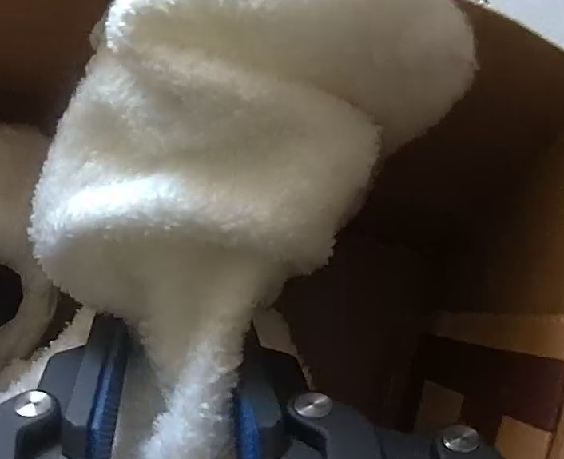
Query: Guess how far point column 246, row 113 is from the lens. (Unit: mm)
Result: The depth of point column 246, row 113 is 87 millimeters.
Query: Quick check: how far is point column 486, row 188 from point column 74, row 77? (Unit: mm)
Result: The vector from point column 486, row 188 to point column 74, row 77 has a length of 135 millimeters.
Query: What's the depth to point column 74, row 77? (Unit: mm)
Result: Point column 74, row 77 sits 149 millimeters from the camera.
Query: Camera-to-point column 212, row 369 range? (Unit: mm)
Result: From where the picture was taken, point column 212, row 369 is about 91 millimeters away.
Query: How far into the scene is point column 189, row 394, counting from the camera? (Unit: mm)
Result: In this image, the depth of point column 189, row 394 is roughly 90 millimeters.
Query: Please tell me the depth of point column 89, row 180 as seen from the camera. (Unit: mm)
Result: Point column 89, row 180 lies at roughly 96 millimeters from the camera.
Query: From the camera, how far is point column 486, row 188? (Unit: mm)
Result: In camera coordinates, point column 486, row 188 has a depth of 129 millimeters.
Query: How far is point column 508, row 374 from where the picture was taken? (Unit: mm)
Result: Point column 508, row 374 lies at roughly 96 millimeters from the camera.
